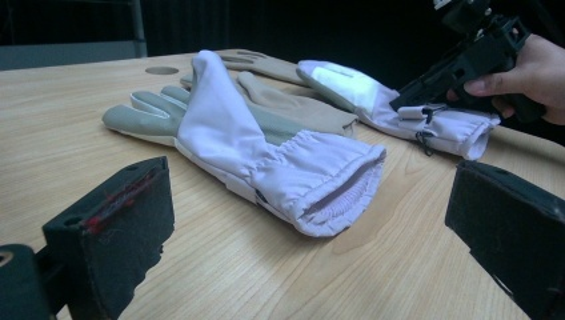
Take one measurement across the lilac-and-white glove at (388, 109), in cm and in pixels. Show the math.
Actual span ≈ 20.7 cm
Edges: (311, 85), (486, 141)
Span in the image = √((486 − 311)² + (141 − 85)²) = 184 px
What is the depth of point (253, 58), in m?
0.519
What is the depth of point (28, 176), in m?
0.201
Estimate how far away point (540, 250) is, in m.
0.062
